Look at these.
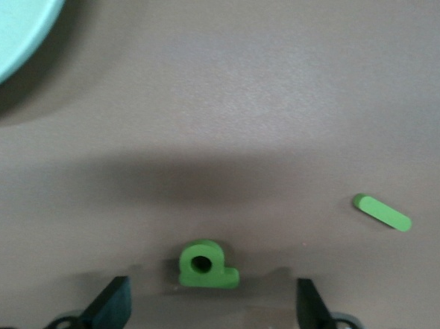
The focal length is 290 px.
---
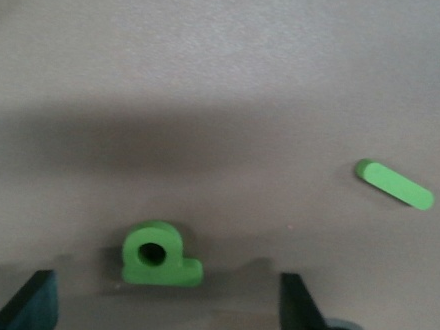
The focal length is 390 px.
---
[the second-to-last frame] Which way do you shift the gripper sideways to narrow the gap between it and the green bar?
Right

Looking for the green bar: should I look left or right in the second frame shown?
Right

